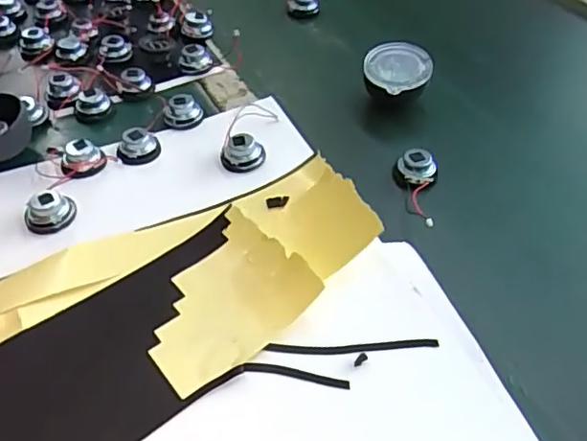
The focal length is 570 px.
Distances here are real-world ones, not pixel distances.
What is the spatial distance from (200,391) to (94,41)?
433 millimetres

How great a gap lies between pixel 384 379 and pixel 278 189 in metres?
0.17

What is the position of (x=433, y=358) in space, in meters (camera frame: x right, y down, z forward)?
(0.085, 0.083, 0.347)

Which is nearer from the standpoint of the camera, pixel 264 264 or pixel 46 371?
pixel 46 371

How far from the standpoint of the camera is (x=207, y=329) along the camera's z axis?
363 millimetres

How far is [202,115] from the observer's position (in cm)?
52.2

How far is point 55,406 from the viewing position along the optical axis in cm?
32.7

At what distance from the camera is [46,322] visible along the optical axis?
36.8cm

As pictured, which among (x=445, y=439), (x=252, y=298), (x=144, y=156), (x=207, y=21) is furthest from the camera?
(x=207, y=21)

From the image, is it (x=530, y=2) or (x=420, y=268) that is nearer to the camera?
(x=420, y=268)

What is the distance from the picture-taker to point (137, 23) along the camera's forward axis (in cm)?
63.7

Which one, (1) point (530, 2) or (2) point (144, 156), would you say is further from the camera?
(1) point (530, 2)

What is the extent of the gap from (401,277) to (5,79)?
45.7 cm

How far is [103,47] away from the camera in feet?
1.95

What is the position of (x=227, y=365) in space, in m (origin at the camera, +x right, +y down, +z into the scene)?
(-0.039, 0.087, 0.343)

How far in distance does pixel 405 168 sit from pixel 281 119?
0.400 ft

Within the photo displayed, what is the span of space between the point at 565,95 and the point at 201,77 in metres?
0.41

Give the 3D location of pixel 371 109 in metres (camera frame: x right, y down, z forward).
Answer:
(0.076, -0.108, 0.562)

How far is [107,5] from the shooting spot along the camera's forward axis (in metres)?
0.66

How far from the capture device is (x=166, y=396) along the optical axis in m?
0.33

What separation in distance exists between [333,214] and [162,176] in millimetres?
157

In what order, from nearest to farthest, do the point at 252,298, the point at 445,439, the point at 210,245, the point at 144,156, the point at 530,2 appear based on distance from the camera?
the point at 445,439, the point at 252,298, the point at 210,245, the point at 144,156, the point at 530,2

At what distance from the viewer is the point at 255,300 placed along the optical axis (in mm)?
372
